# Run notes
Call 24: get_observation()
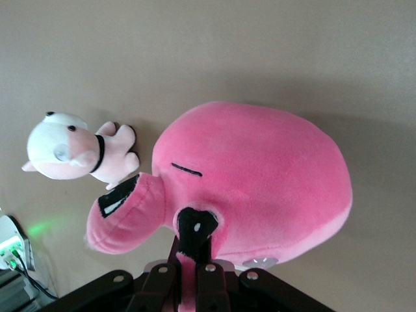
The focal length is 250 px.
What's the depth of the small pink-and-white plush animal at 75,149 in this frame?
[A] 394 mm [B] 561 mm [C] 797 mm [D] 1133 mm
A
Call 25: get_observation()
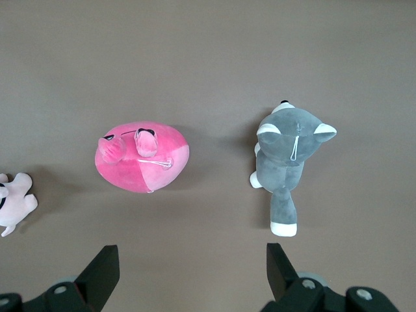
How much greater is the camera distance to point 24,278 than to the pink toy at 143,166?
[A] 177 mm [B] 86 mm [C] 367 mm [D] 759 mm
A
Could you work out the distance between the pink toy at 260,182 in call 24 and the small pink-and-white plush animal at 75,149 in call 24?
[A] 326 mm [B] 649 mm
A
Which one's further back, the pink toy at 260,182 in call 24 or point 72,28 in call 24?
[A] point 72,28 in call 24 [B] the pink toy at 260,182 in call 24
A
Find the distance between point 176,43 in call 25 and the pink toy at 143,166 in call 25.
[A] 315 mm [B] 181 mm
A
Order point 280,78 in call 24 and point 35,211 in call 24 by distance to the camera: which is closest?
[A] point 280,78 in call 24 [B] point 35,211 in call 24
A
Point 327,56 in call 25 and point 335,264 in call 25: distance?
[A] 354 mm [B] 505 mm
B
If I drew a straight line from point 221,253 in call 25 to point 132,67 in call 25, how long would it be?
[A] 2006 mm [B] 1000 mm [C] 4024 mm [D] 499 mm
D
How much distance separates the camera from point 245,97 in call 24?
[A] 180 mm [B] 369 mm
B
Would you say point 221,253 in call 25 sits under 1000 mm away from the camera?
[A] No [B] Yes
B
